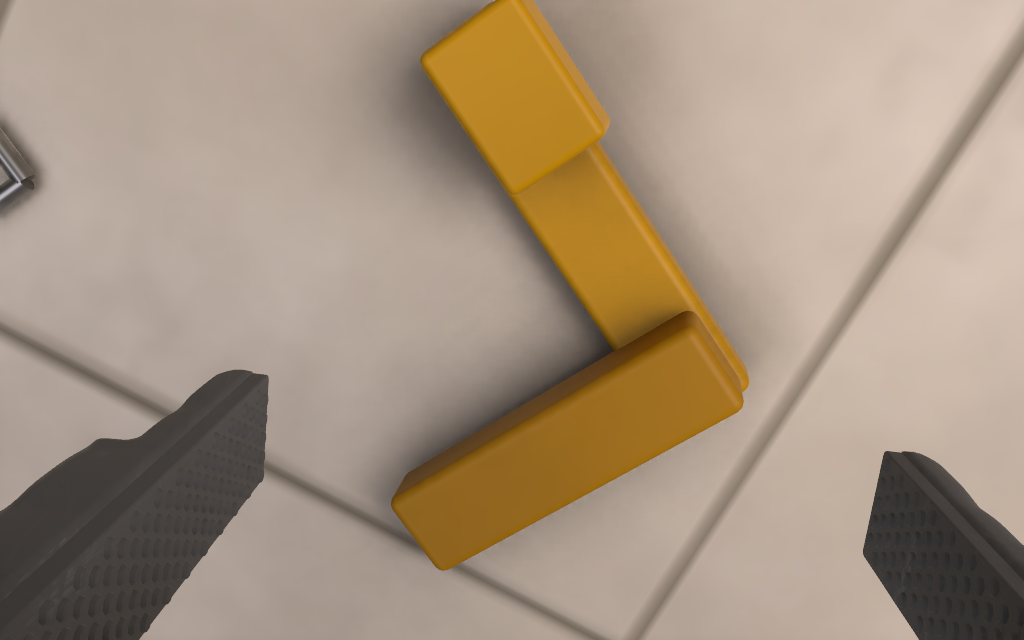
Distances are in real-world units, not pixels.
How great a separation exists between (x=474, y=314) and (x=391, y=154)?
0.216 ft

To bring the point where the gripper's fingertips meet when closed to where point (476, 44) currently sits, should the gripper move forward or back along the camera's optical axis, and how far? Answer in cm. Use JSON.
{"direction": "forward", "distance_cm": 7.5}

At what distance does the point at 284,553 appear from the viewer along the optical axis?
387 millimetres

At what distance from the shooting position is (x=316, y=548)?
0.39 metres

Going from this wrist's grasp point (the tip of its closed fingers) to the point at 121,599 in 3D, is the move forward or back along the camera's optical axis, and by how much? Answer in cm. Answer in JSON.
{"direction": "back", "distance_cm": 6.8}

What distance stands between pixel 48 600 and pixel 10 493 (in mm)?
309

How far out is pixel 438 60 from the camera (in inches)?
11.16

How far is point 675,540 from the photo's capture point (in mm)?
378

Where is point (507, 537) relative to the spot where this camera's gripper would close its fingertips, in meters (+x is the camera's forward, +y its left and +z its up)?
(0.145, 0.013, -0.048)

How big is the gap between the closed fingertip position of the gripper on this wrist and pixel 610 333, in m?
0.14

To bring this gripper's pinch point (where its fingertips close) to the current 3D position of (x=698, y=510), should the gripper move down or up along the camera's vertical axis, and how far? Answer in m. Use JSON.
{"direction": "down", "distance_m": 0.043}

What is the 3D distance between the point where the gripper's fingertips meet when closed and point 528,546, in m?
0.18

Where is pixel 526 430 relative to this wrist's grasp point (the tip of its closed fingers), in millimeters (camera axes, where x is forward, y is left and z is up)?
(130, 7, -8)

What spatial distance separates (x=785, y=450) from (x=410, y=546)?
150mm

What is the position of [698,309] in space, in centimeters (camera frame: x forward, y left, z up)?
(33.6, -6.5, 0.4)

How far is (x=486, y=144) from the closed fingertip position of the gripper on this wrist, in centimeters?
11.9

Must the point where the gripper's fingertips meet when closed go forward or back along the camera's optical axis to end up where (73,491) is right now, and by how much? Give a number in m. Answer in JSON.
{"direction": "back", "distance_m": 0.066}

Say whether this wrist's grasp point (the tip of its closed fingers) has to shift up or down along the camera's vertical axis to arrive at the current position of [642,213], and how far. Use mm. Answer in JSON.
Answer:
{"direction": "up", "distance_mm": 67}

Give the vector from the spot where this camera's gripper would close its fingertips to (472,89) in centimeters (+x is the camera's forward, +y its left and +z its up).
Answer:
(7.9, 2.3, 9.8)

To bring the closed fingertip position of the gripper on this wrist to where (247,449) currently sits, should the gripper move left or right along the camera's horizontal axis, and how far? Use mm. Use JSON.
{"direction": "left", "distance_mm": 64}
